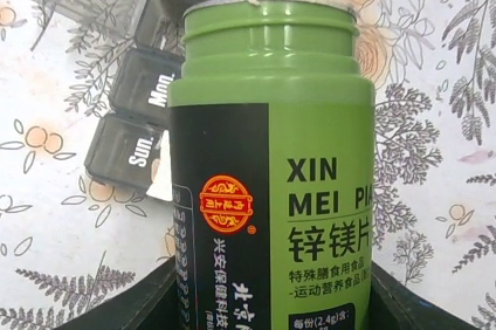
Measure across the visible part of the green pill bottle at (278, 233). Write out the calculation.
Actual span ≈ 4.4 cm
Endpoints: (176, 233), (371, 233)
Apparent span = 371 − 176 = 195 px
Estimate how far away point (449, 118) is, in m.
0.219
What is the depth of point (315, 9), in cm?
9.0
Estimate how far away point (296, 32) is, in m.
0.089
